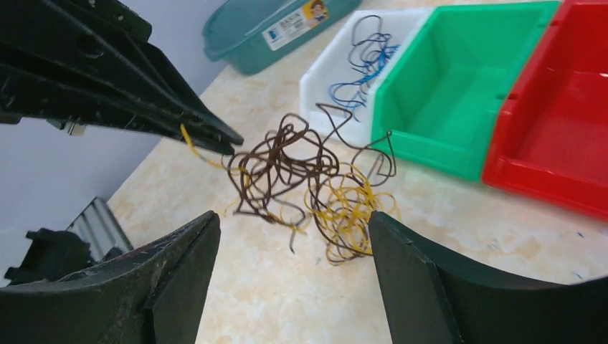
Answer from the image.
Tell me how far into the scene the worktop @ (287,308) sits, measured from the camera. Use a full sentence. Along the camera's viewing axis, the worktop @ (287,308) is 334mm out.
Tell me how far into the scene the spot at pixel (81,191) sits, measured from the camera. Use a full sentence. Along the camera's viewing axis, the spot at pixel (81,191) is 665mm out.
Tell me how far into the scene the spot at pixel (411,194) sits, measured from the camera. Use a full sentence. Along the camera's viewing axis, the spot at pixel (411,194) is 337mm out.
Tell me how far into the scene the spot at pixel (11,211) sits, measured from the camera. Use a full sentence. Along the camera's viewing axis, the spot at pixel (11,211) is 597mm out.
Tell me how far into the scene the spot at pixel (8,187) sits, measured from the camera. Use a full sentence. Along the camera's viewing axis, the spot at pixel (8,187) is 582mm out.
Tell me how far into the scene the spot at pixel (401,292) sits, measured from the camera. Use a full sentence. Along the camera's viewing axis, the spot at pixel (401,292) is 104mm out.
